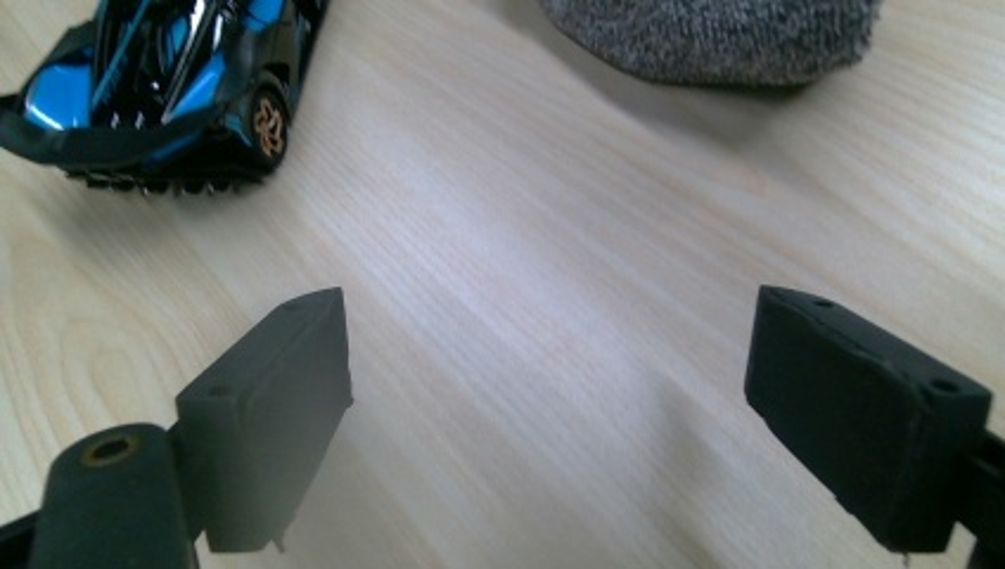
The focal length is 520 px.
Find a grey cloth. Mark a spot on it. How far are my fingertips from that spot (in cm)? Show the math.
Where the fingertips would meet: pixel (542, 314), depth ≈ 11.2 cm
Grey cloth: pixel (724, 36), depth ≈ 14.8 cm
Ahead = object depth - fingertip depth = 14.8 - 11.2 = 3.6 cm
Right of the fingertips ≈ 5.5 cm
Down from the fingertips ≈ -7.8 cm
Distance = √(ahead² + right² + down²) = √(3.6² + 5.5² + (-7.8)²) = 10.2 cm
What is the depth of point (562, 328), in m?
0.135
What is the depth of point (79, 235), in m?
0.154
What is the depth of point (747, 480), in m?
0.117
